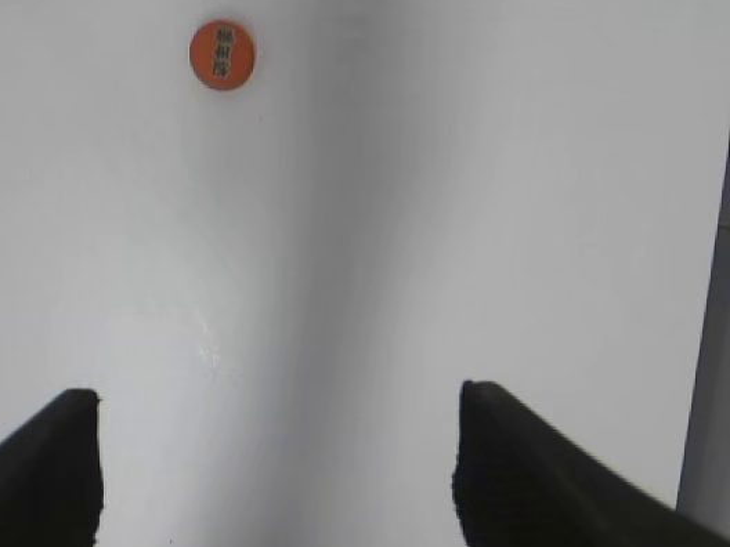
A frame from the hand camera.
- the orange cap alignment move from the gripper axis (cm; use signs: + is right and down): [-2.2, -5.0]
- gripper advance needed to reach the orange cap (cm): 20.6
